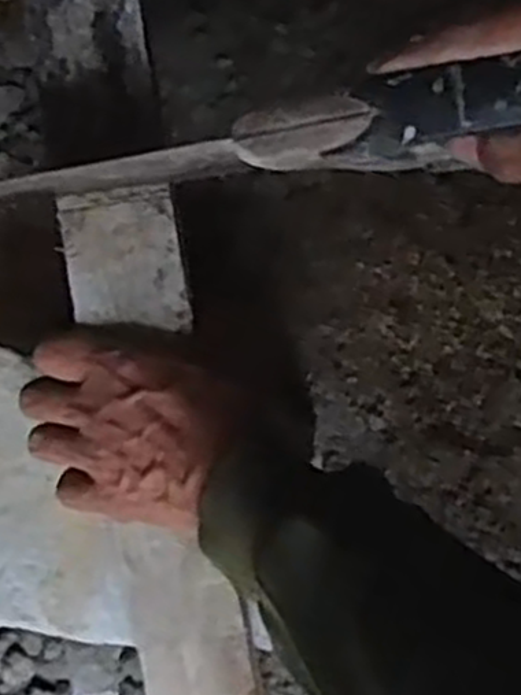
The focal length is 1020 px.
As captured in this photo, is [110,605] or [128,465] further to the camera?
[110,605]

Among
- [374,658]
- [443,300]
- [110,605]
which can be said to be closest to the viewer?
[374,658]

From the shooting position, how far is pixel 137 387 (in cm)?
45.7

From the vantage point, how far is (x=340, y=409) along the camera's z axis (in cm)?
60.9

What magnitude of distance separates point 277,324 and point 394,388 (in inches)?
3.05

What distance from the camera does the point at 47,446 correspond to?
484mm

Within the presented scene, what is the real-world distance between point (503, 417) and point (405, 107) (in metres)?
0.292

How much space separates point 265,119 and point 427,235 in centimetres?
26.5

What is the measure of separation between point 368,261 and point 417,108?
26.0 centimetres

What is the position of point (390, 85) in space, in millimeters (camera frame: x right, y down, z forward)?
(48, -96, 369)

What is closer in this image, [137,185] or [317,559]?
[317,559]

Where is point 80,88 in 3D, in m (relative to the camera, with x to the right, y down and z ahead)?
(-0.085, -0.123, 0.470)

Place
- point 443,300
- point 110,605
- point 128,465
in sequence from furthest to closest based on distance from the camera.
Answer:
point 443,300 → point 110,605 → point 128,465

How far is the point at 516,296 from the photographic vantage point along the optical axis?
24.67 inches

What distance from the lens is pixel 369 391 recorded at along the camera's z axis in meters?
0.611

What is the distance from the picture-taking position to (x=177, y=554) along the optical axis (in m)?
0.496

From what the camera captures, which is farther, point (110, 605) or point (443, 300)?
point (443, 300)

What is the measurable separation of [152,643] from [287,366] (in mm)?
179

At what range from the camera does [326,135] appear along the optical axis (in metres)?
0.375

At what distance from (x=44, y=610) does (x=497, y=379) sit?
288 mm

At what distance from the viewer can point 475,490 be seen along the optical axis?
24.07 inches

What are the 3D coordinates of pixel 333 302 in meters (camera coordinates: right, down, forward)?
(0.044, -0.028, 0.617)

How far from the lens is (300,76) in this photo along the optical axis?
63.9 centimetres
